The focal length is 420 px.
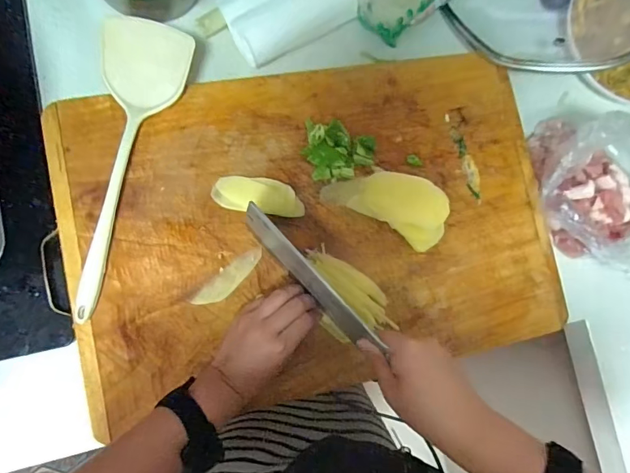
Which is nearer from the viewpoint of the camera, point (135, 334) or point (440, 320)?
point (135, 334)

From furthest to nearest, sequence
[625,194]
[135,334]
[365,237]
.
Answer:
1. [625,194]
2. [365,237]
3. [135,334]

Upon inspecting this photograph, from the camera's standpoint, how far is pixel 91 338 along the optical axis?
16.87 inches

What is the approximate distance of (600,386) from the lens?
55.6 centimetres

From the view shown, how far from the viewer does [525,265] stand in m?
0.52

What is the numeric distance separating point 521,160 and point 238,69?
0.37 metres

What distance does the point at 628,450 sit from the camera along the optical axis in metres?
0.54

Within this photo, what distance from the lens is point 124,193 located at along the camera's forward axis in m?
0.45

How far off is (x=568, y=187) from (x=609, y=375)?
0.834 ft

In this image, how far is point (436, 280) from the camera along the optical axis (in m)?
0.49

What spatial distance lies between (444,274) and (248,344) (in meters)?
0.25

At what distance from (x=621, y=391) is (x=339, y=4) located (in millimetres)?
624

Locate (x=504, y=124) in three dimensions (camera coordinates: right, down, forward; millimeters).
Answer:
(239, -141, 527)

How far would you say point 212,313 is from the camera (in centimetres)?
44.6

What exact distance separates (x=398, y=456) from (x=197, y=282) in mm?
272

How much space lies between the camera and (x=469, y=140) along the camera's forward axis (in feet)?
1.71

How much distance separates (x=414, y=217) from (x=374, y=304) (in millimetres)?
108

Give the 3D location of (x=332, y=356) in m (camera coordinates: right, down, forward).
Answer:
(0.020, 0.133, 0.464)

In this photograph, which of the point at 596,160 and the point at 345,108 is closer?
the point at 345,108

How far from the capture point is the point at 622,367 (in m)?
0.55

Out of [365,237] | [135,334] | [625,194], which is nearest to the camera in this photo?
[135,334]

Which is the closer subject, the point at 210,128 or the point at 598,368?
the point at 210,128

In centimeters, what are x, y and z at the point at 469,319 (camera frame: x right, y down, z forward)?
(18.2, 9.8, 49.5)
